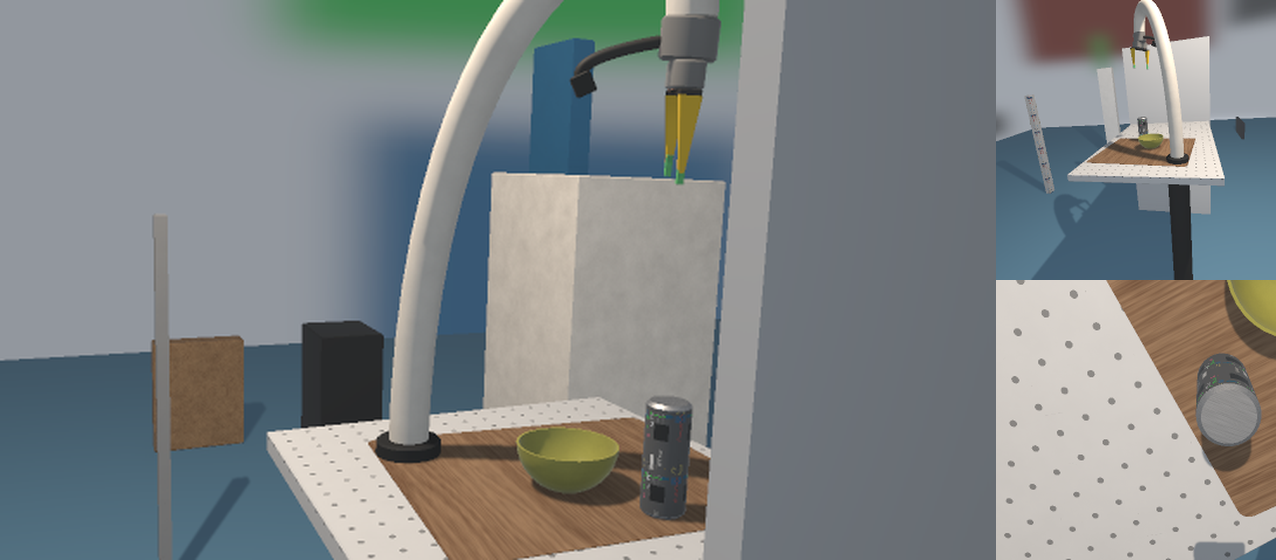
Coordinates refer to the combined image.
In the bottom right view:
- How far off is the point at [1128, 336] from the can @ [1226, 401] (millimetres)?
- The distance of the can @ [1226, 401] from the point at [1128, 336] is about 166 mm.
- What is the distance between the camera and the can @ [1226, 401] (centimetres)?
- Looking through the camera, the can @ [1226, 401] is about 34.6 cm away.
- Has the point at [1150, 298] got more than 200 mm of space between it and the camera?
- yes
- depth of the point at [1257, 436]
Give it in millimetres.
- From the lens, the point at [1257, 436] is about 491 mm away.
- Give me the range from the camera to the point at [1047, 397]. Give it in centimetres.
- The point at [1047, 397] is at a depth of 51.1 cm.
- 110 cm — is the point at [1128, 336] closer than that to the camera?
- yes
